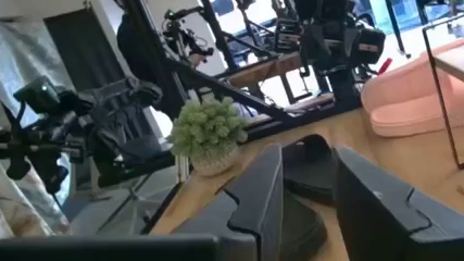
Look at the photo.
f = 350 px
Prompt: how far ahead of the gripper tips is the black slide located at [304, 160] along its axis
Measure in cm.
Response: 37.5 centimeters

